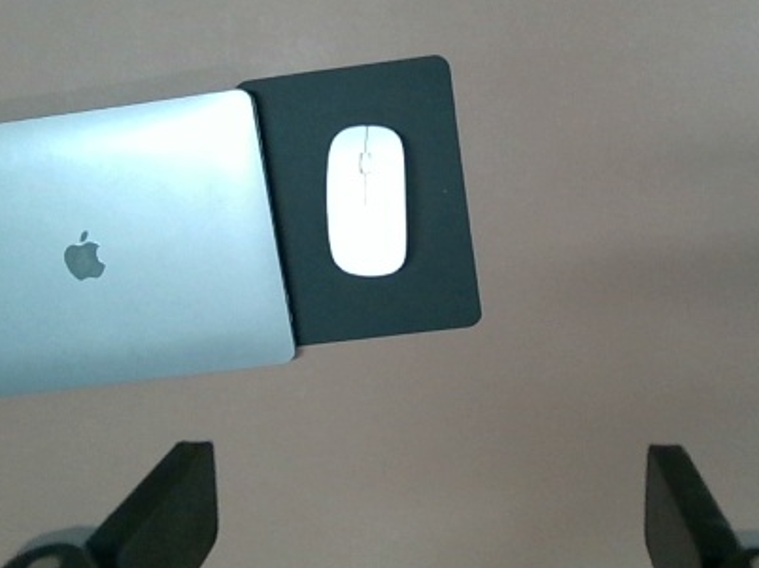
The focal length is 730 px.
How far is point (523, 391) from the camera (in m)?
0.57
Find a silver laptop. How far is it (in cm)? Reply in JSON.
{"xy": [95, 246], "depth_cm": 55.5}
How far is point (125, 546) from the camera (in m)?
0.11
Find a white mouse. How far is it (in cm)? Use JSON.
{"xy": [367, 178], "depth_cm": 53.7}
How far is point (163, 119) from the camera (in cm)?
54.0
